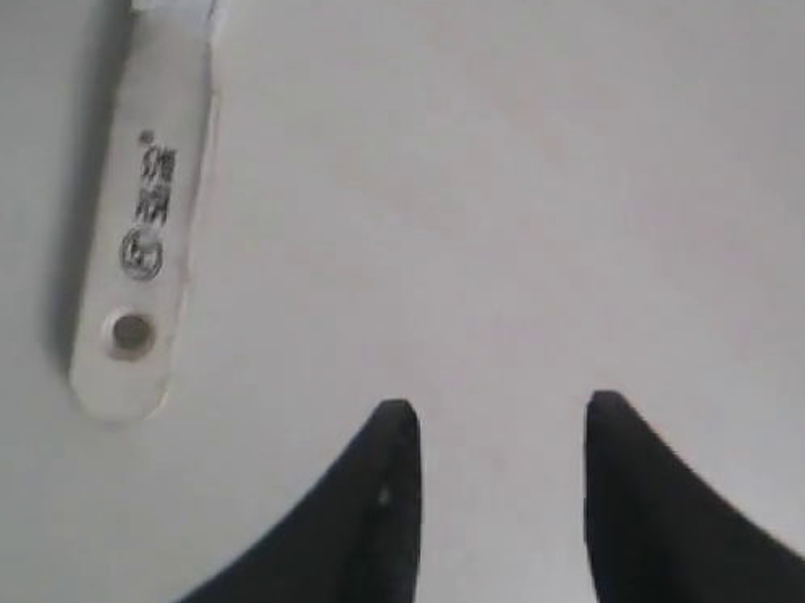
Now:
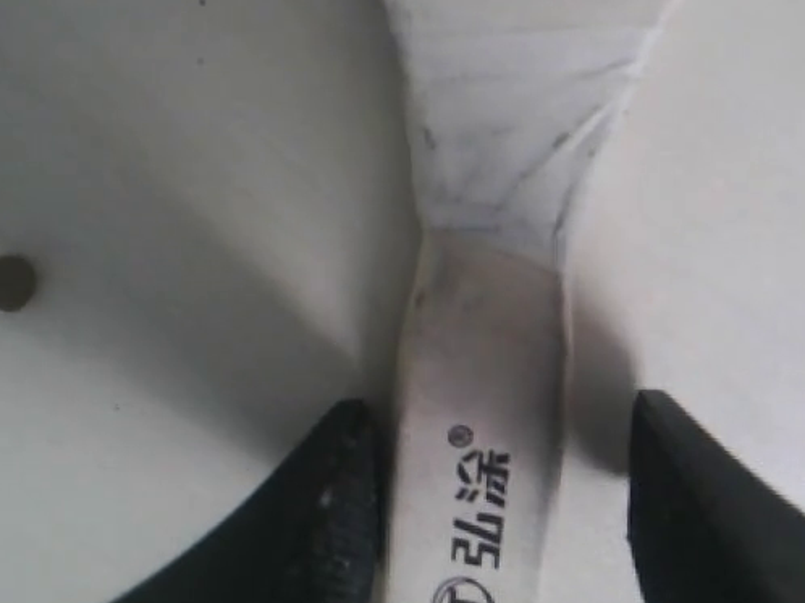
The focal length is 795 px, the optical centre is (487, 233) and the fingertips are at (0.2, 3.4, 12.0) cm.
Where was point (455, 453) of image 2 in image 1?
[143, 147]
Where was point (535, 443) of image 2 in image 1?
[190, 147]
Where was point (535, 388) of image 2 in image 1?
[192, 112]
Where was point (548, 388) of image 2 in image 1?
[200, 113]
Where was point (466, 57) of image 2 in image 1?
out of view
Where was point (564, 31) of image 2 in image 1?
out of view
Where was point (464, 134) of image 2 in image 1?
out of view
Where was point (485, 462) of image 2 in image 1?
[161, 154]
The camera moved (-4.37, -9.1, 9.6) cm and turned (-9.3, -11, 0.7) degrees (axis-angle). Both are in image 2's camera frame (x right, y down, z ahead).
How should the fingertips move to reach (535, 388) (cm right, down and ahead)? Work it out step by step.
Same point in image 1: (192, 112)
Lens distortion: small
Without the rotation = (192, 112) rotated by (9.3, 11, -0.7) degrees = (346, -12)
Parallax in y = -12 - 388 = -400 px
Pixels from centre = -12 - 233 = -245 px
Depth = (focal length * move down - pixels from centre * move ahead) / parallax = (795 * (-9.1) - (-245) * 9.6) / (-400) = (-7234.5 - (-2352)) / (-400) = -4882.5 / (-400) = 12.2 cm
Right of the camera = (x - centre x) * depth / focal length = (535 - 487) * 12.2 / 795 = 0.7 cm
Down from the camera = (y - centre y) * depth / focal length = (388 - 233) * 12.2 / 795 = 2.4 cm
Offset = (right, down, depth) - fingertips = (0.7, 2.4, 12.2) - (0.2, 3.4, 12.0) = (0.5, -1.0, 0.2) cm
Between the fingers? maybe
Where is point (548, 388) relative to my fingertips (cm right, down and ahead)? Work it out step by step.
Same point in image 1: (200, 113)
Lens distortion: small
Without the rotation = (200, 113) rotated by (9.3, 11, -0.7) degrees = (354, -12)
Parallax in y = -12 - 388 = -400 px
Pixels from centre = -12 - 233 = -245 px
Depth = (focal length * move down - pixels from centre * move ahead) / parallax = (795 * (-9.1) - (-245) * 9.6) / (-400) = (-7234.5 - (-2352)) / (-400) = -4882.5 / (-400) = 12.2 cm
Right of the camera = (x - centre x) * depth / focal length = (548 - 487) * 12.2 / 795 = 0.9 cm
Down from the camera = (y - centre y) * depth / focal length = (388 - 233) * 12.2 / 795 = 2.4 cm
Offset = (right, down, depth) - fingertips = (0.9, 2.4, 12.2) - (0.2, 3.4, 12.0) = (0.7, -1.0, 0.2) cm
Between the fingers? maybe
